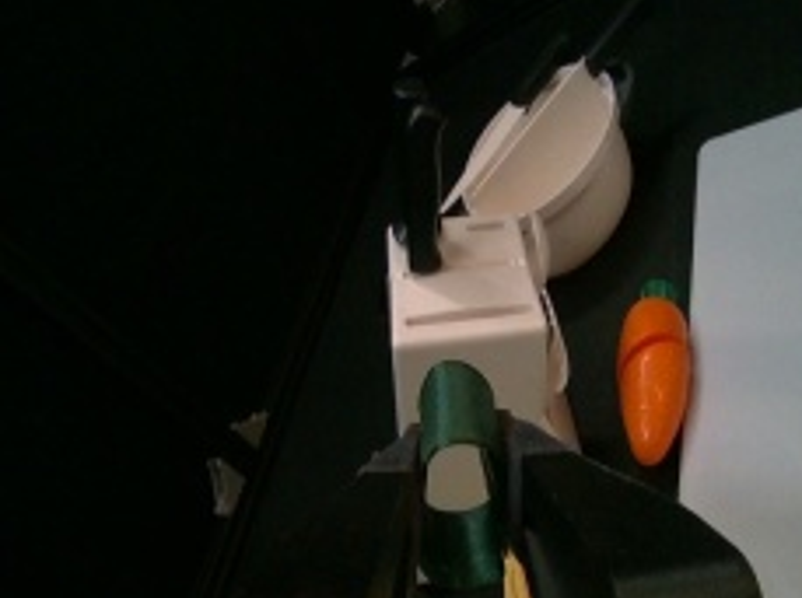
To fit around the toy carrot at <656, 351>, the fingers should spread 3.5 cm.
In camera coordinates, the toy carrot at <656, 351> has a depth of 28.1 cm.
